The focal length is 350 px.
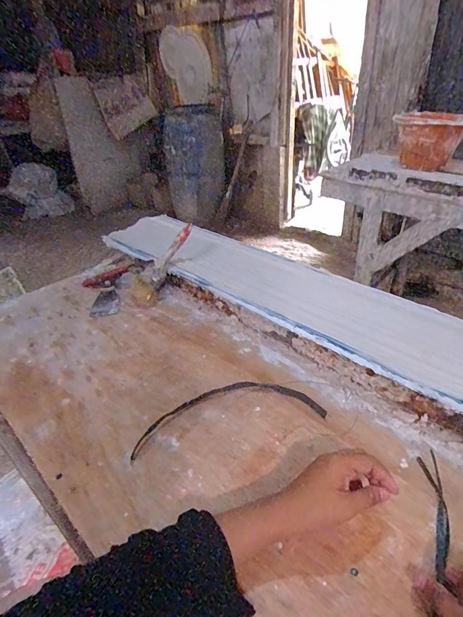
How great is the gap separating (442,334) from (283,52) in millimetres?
2415

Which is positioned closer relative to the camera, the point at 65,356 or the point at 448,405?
the point at 448,405

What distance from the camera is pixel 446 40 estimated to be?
1694 mm

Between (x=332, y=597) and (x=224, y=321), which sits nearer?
(x=332, y=597)

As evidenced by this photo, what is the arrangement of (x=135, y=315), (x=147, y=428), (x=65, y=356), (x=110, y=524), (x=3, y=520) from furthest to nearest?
(x=3, y=520) → (x=135, y=315) → (x=65, y=356) → (x=147, y=428) → (x=110, y=524)

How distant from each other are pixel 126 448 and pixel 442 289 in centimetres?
225.4

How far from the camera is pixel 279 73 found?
2416mm

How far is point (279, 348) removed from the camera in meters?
0.619

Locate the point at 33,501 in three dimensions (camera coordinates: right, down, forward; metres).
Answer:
(-0.664, 0.647, 1.176)

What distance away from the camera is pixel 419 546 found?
365 mm

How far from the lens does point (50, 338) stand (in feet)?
2.189

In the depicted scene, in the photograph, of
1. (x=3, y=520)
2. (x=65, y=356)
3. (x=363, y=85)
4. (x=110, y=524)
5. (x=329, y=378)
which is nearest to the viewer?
(x=110, y=524)

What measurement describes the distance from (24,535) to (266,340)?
1099 millimetres

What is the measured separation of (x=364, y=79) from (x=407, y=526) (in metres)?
2.396

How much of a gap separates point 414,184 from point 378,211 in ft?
0.504

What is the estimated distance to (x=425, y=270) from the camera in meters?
2.225

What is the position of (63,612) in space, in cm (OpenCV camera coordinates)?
(-14.4, 26.0, 30.1)

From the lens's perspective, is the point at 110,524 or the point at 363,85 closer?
the point at 110,524

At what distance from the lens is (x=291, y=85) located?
2402 millimetres

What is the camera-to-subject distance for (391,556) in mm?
360

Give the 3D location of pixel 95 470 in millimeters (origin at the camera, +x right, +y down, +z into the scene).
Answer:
(-174, 207, 448)

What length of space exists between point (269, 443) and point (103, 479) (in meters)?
0.217

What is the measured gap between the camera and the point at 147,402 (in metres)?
0.532
